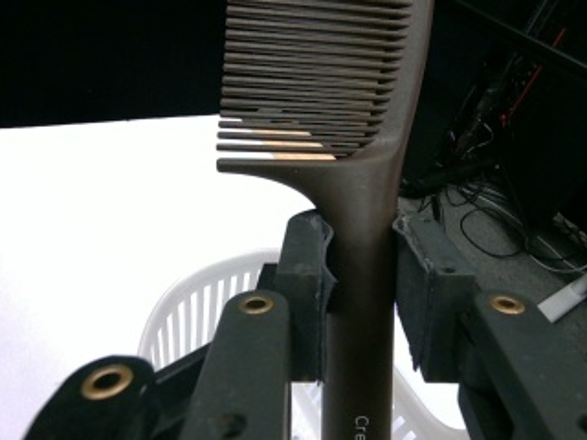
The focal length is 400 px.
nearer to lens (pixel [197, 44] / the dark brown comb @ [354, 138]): the dark brown comb @ [354, 138]
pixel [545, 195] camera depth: 1354mm
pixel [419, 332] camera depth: 77mm
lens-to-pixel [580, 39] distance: 1286mm
